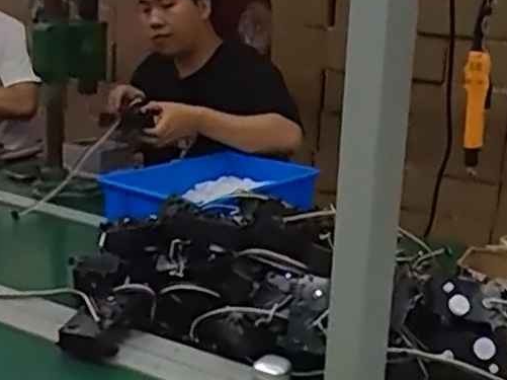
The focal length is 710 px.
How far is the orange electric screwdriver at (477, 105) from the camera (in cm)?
123.3
